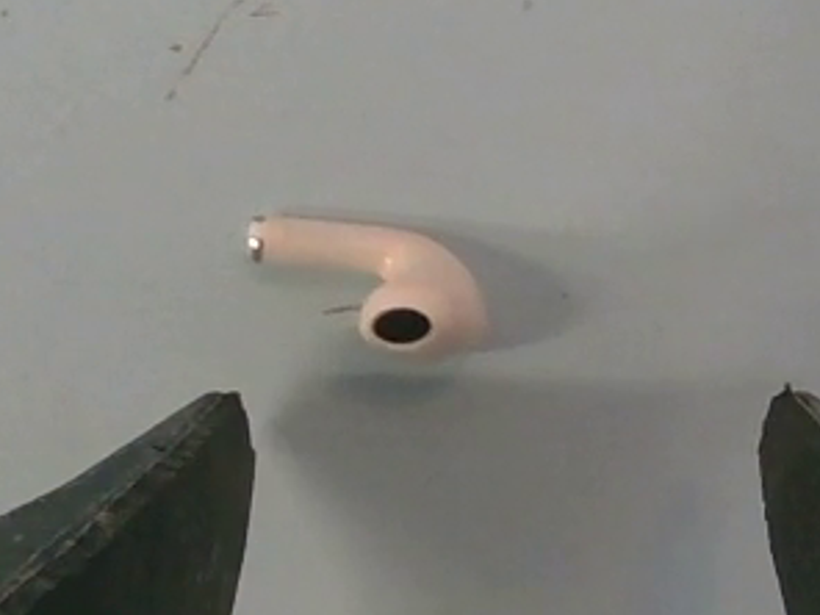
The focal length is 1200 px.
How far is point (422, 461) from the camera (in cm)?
16.3
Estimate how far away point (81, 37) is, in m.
0.149
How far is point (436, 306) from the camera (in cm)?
15.3
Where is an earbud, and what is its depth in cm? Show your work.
Location: (422, 311)
Opposite edges: (289, 216), (478, 342)
Apparent size = sqrt((478 - 289)^2 + (342 - 216)^2) = 227 px
True size: about 3.0 cm
Depth = focal length * true size / apparent size = 1200 * 3.0 / 227 = 15.9 cm
